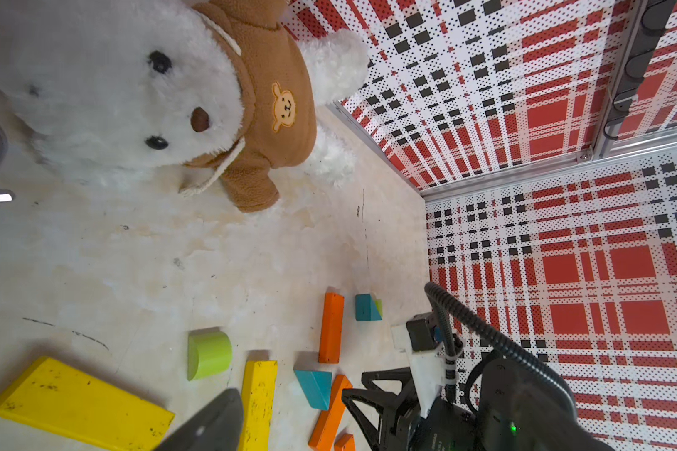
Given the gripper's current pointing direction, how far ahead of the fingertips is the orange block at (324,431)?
About 15.2 cm
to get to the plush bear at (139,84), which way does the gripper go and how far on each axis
13.7 cm left, 9.3 cm up, 12.0 cm forward
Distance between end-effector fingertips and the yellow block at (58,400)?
About 20.1 cm
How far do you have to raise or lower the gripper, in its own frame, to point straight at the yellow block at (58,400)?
6.2 cm down
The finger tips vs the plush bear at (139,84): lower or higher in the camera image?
Lower
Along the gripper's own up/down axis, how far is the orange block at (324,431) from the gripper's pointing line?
26.7 cm down
